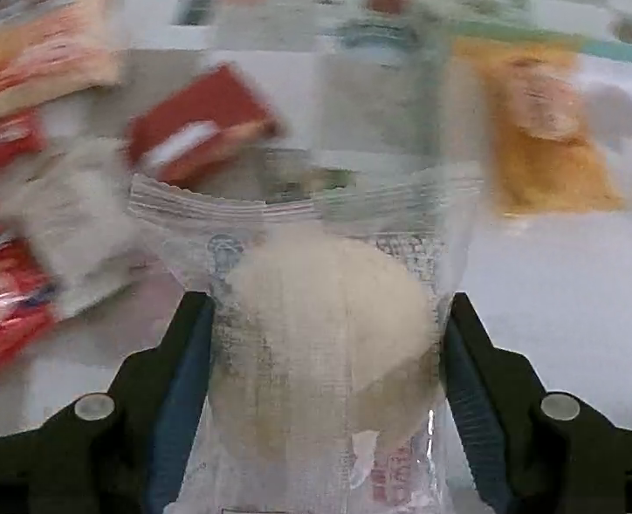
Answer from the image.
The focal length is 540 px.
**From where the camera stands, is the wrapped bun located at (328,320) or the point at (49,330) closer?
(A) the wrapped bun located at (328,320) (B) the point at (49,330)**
A

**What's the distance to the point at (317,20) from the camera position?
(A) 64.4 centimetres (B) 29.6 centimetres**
B

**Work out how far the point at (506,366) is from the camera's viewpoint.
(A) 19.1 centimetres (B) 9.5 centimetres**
B

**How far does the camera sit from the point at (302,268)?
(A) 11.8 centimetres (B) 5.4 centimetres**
A

